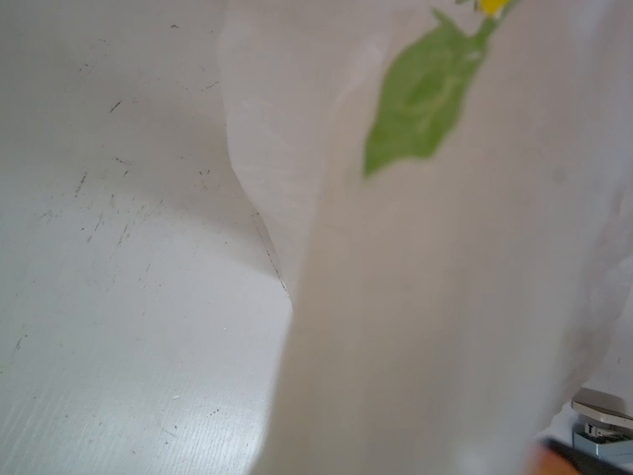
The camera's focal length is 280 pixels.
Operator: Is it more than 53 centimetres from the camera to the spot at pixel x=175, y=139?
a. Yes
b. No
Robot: b.
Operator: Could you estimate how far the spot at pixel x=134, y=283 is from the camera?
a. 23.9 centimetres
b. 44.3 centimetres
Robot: a.
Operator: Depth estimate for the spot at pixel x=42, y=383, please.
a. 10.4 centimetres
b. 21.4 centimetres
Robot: b.
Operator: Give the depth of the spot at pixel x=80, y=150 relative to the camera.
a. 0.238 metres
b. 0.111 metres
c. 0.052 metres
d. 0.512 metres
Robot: a.
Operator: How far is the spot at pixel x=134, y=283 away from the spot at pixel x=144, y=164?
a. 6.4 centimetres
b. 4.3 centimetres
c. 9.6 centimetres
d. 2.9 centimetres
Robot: c.
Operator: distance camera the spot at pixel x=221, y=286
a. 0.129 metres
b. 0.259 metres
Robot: b.
